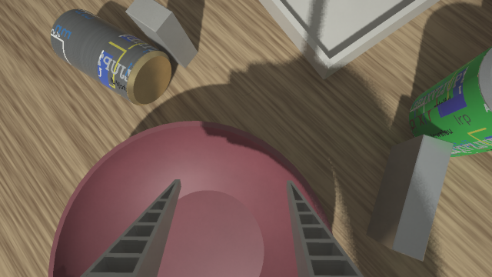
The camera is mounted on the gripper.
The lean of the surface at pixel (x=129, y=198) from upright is 48 degrees.
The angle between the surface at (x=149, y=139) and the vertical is 11 degrees.
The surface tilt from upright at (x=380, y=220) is 0 degrees.
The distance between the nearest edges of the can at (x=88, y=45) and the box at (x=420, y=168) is 25.8 cm.
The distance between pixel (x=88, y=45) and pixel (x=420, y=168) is 33.2 cm.
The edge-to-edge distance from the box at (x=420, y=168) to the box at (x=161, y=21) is 24.8 cm.
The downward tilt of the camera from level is 77 degrees.
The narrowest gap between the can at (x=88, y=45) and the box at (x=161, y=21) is 0.4 cm.
